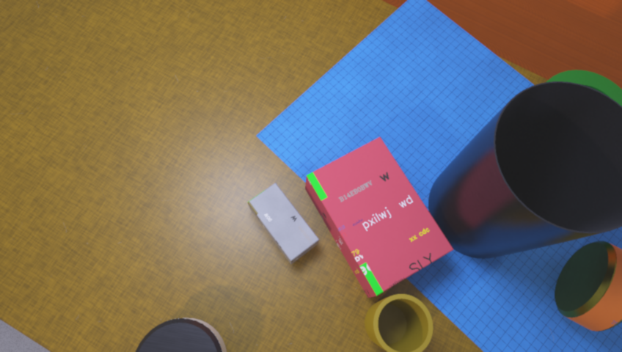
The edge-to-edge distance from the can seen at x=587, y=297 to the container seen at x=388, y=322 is 144 millimetres.
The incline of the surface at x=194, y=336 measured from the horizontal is 0°.
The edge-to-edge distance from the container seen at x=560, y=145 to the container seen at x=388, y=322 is 81 millimetres.
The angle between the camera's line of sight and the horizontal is 72°.
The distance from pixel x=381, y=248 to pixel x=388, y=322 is 84 millimetres.
